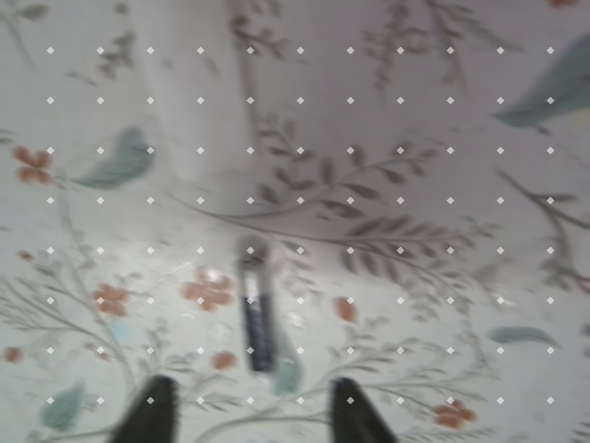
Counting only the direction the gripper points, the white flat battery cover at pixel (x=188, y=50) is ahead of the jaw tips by 4 centimetres.
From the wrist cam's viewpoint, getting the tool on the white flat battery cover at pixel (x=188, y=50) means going up.
